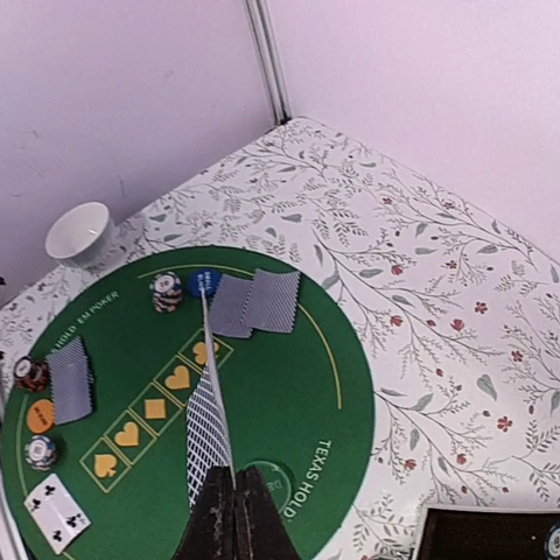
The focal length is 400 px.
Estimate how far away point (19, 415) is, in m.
0.47
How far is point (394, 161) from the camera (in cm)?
58.9
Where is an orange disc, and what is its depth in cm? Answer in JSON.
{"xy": [39, 419], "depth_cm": 45.9}
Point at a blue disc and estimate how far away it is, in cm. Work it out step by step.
Position in the image: (208, 277)
Edges: (189, 282), (218, 282)
Apparent size = 218 - 189 = 29 px
Real size: about 4.1 cm
Depth = focal length * real size / apparent size = 400 * 4.1 / 29 = 56.6 cm
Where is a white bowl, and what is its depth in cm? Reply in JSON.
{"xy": [72, 238], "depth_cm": 61.9}
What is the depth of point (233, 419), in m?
0.41
